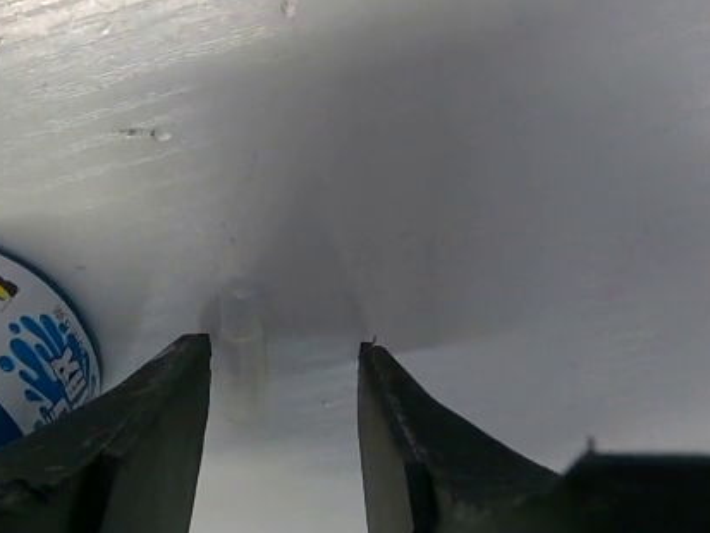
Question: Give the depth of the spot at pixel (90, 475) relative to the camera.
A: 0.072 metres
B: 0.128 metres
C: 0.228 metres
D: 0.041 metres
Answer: A

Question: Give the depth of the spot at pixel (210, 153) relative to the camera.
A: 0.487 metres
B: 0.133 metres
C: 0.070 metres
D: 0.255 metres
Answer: B

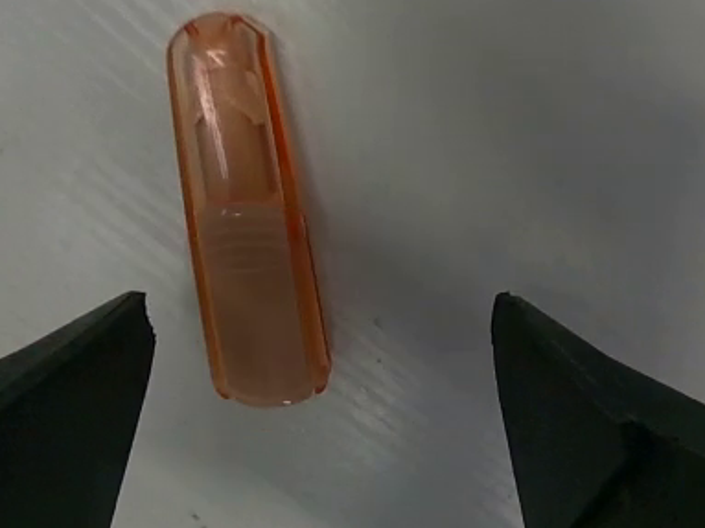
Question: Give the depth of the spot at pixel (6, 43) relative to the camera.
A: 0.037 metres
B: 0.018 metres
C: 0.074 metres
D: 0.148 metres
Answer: D

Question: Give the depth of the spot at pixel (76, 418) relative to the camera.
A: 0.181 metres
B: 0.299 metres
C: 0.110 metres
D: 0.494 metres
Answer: C

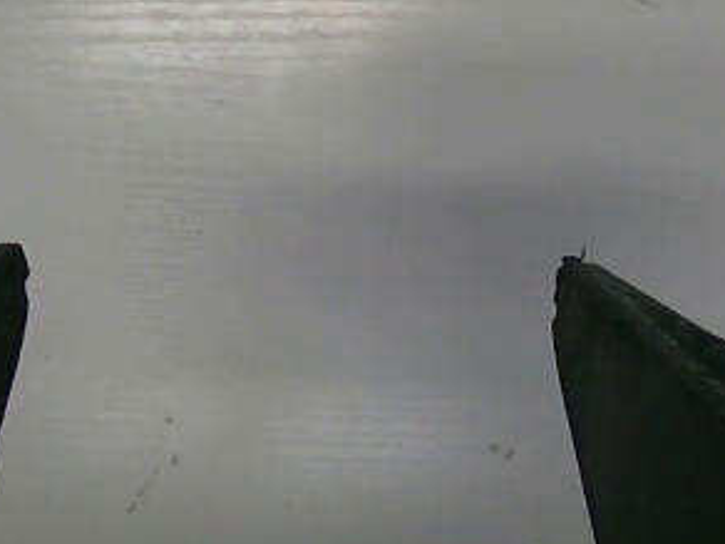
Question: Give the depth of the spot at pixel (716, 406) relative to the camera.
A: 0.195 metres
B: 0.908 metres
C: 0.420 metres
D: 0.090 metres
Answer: D

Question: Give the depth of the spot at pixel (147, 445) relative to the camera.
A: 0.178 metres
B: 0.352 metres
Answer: B

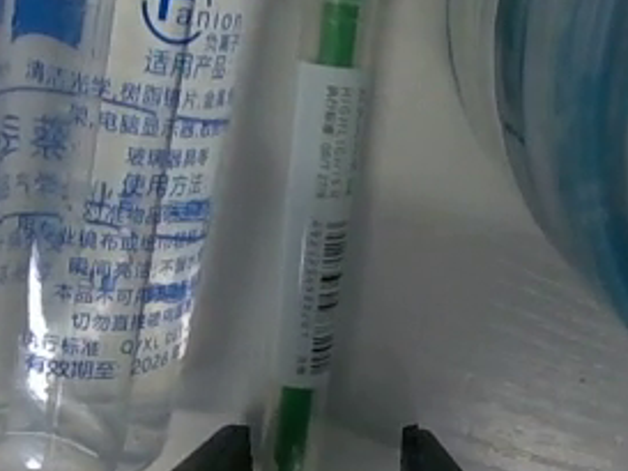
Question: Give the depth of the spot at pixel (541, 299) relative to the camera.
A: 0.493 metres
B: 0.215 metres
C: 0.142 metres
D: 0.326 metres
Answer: C

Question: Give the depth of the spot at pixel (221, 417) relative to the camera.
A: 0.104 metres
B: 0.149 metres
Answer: B

